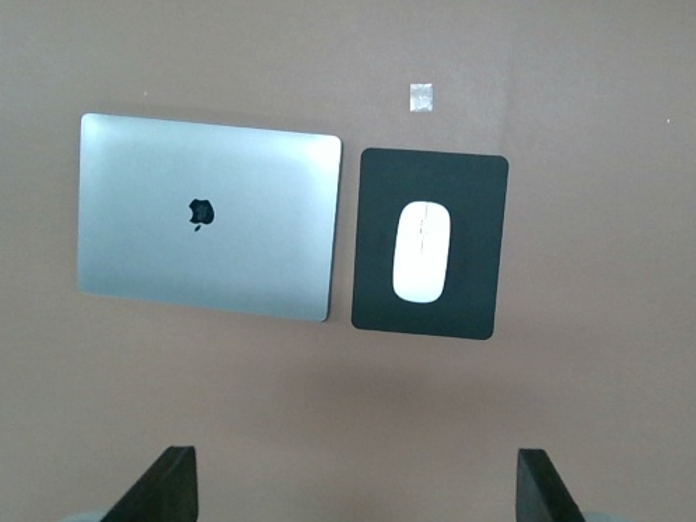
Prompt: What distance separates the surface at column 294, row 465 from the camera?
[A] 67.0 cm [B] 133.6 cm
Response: A

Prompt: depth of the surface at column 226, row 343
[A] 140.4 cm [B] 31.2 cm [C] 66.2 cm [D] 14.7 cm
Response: C

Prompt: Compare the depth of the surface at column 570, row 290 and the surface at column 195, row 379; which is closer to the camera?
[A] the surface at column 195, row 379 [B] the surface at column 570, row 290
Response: B

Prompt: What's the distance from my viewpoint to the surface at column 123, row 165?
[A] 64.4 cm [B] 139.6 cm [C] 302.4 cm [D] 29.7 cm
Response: A

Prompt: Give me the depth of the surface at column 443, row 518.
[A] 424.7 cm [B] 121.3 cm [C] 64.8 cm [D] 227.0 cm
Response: C

